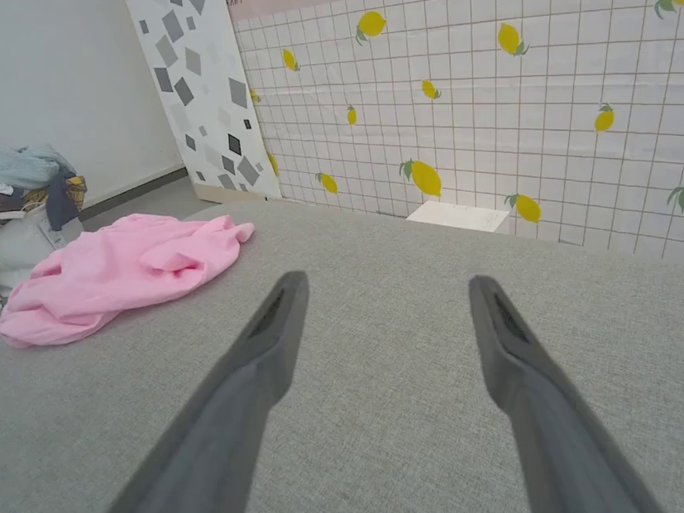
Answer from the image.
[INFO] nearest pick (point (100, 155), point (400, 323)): point (400, 323)
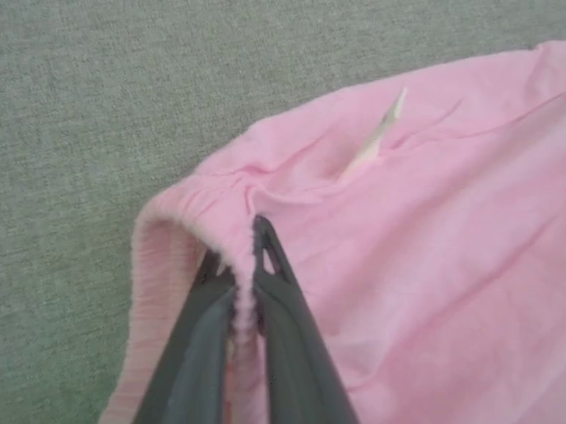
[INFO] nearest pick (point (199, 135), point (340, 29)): point (199, 135)
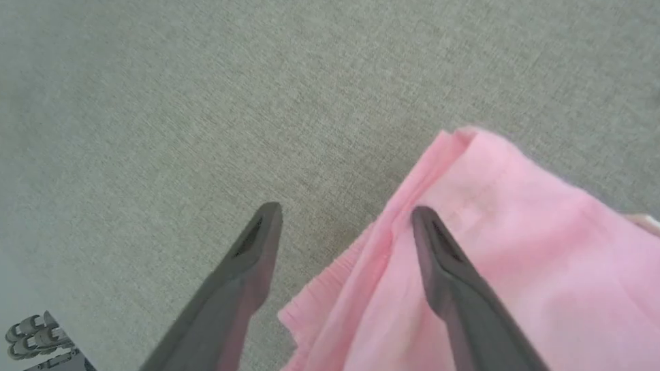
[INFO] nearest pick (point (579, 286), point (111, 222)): point (579, 286)
